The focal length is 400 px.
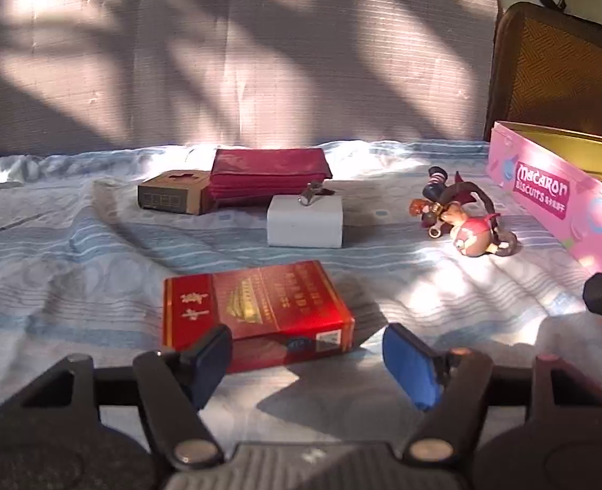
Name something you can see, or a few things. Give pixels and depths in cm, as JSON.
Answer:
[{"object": "patterned blue sheet", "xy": [37, 257], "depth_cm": 24.9}]

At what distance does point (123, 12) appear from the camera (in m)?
0.390

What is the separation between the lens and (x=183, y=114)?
46.8cm

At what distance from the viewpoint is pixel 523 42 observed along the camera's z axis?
448 millimetres

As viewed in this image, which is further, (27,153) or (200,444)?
(27,153)

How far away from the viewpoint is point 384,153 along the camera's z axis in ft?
1.636

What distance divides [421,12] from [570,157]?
29.6 cm

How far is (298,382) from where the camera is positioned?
0.175 m

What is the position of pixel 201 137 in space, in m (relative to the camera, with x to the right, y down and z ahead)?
(-0.127, -0.137, 0.487)

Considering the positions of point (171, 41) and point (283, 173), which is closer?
point (283, 173)

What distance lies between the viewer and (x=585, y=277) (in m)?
0.248

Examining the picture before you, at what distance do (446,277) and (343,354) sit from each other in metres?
0.103

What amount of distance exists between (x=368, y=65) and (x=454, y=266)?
1.045 feet

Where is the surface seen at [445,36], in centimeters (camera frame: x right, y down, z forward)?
(19.1, -27.8, 45.6)

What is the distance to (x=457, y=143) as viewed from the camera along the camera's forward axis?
0.522 meters

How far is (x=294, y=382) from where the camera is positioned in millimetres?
174

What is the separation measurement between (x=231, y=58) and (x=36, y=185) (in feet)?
0.964

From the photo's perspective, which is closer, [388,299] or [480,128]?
[388,299]
